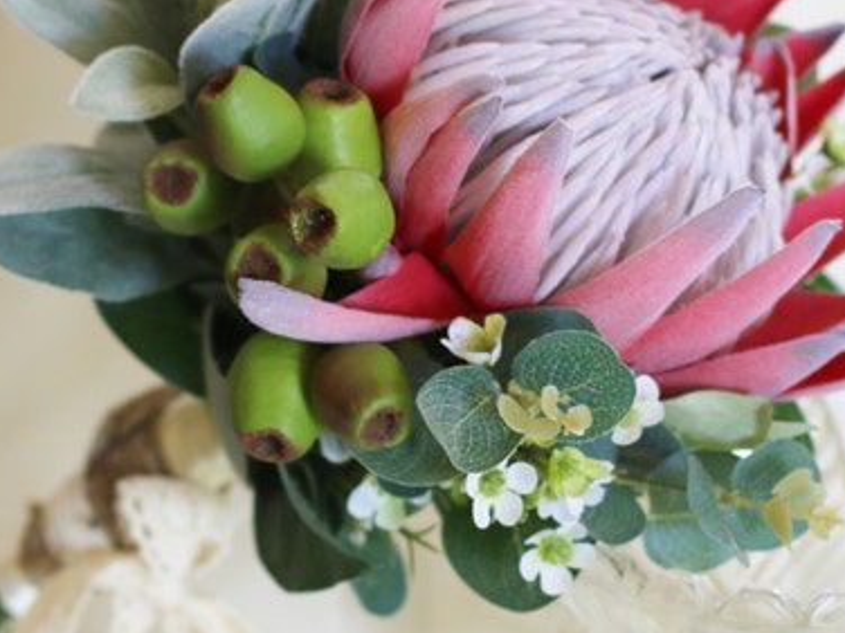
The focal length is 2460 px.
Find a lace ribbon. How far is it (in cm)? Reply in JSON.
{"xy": [147, 591], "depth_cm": 70.1}
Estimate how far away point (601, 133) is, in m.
0.538
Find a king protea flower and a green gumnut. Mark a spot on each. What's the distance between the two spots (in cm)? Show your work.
King protea flower: at (605, 140), depth ≈ 53.7 cm
Green gumnut: at (273, 398), depth ≈ 53.5 cm
Difference across the image ≈ 9.2 cm
Depth difference = 53.7 - 53.5 = 0.2 cm
Total distance = sqrt(difference across the image^2 + depth difference^2) = sqrt(9.2^2 + 0.2^2) = 9.2 cm
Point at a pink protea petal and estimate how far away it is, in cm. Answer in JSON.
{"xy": [358, 310], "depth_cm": 53.0}
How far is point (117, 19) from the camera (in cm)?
58.8
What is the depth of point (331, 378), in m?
0.534
